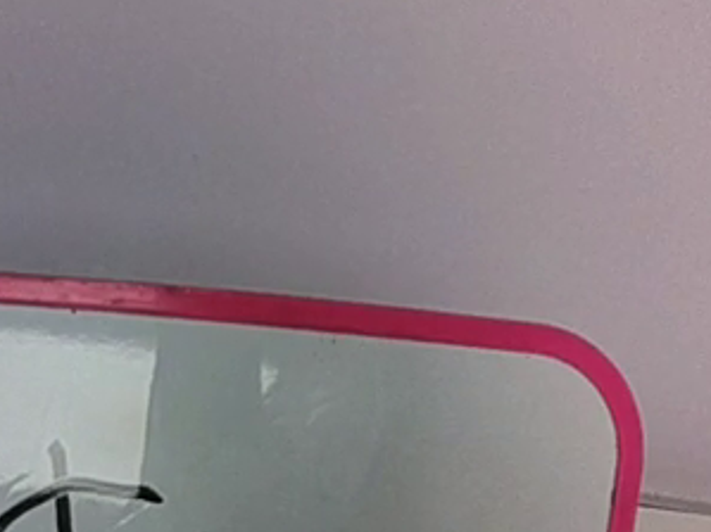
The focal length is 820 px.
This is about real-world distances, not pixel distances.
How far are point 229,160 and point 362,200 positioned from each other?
3.13 inches

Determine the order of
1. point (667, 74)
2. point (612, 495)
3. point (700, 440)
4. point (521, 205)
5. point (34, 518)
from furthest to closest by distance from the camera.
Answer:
point (700, 440) > point (521, 205) > point (667, 74) > point (612, 495) > point (34, 518)

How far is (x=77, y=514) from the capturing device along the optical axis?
137 mm

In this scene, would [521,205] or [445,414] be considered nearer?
[445,414]

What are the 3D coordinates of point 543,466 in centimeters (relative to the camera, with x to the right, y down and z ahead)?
(3.7, 3.8, 15.4)

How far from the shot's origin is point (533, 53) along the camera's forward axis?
1.403 ft

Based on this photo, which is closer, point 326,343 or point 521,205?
point 326,343

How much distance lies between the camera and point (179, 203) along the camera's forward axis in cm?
48.0

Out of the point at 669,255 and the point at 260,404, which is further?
the point at 669,255

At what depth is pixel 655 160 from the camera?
44.7cm

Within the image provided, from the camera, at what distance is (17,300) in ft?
0.458

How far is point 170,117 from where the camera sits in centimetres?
45.7

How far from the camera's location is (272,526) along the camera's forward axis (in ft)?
0.470

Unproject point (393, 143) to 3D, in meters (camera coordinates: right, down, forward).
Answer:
(0.022, -0.068, 0.457)

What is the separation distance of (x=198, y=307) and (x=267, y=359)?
0.016 m

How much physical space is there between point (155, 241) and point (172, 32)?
13.2cm

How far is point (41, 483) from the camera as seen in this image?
13.7 cm

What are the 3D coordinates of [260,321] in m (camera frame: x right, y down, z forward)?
(-0.017, 0.010, 0.147)

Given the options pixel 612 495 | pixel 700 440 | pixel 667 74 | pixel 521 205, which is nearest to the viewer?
pixel 612 495

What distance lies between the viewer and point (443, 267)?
48.7cm

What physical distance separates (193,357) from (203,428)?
0.043 feet

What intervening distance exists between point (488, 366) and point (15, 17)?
0.391 meters

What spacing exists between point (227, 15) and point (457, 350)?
32.7cm
